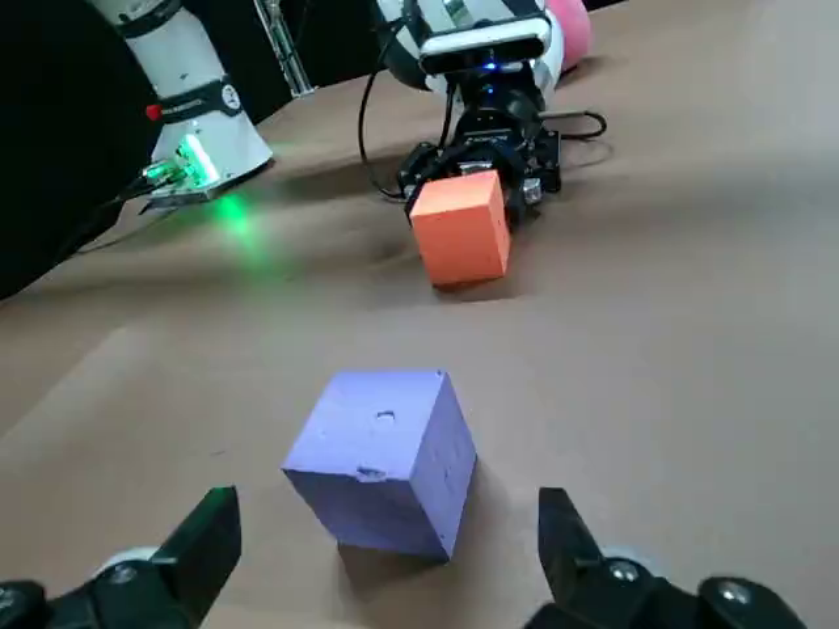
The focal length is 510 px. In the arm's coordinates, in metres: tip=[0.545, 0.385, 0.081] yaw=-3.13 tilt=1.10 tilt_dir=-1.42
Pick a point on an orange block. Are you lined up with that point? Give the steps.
Orange block: pixel (459, 222)
Going straight down, the gripper lands at: (458, 616)
Error right in the picture ≈ 0.030 m
Error up in the picture ≈ 0.242 m
Picture right, in the arm's axes = (cos(yaw), sin(yaw)) = (cos(-3.13), sin(-3.13)) = (-1.000, -0.012)
Picture up, in the arm's axes = (-sin(yaw), cos(yaw)) = (0.012, -1.000)
Move = error right × picture right + error up × picture up = 0.030 × (-1.000, -0.012) + 0.242 × (0.012, -1.000) = (-0.027, -0.242) m
Target = tip + move = (0.545, 0.385) + (-0.027, -0.242) = (0.518, 0.143) m
Distance to move = √((-0.027)² + (-0.242)²) = 0.244 m
Lined up (within 0.02 m)? 0.244 ≥ 0.02, so no
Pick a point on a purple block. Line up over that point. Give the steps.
Purple block: pixel (380, 461)
Going straight down, the gripper lands at: (458, 616)
Error right in the picture ≈ -0.015 m
Error up in the picture ≈ 0.034 m
Picture right, in the arm's axes = (cos(yaw), sin(yaw)) = (cos(-3.13), sin(-3.13)) = (-1.000, -0.012)
Picture up, in the arm's axes = (-sin(yaw), cos(yaw)) = (0.012, -1.000)
Move = error right × picture right + error up × picture up = -0.015 × (-1.000, -0.012) + 0.034 × (0.012, -1.000) = (0.015, -0.034) m
Target = tip + move = (0.545, 0.385) + (0.015, -0.034) = (0.560, 0.351) m
Distance to move = √(0.015² + (-0.034)²) = 0.037 m
Lined up already (within 0.02 m)? 0.037 ≥ 0.02, so no
